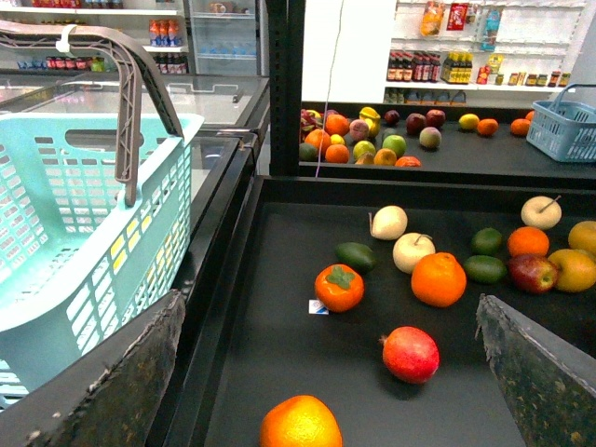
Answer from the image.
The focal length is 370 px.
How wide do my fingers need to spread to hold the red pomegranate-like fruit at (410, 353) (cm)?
7.7cm

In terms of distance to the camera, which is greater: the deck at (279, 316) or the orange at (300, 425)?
the deck

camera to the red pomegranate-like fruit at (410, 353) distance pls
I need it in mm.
526mm

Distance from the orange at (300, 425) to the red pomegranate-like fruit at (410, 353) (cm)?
19.4cm

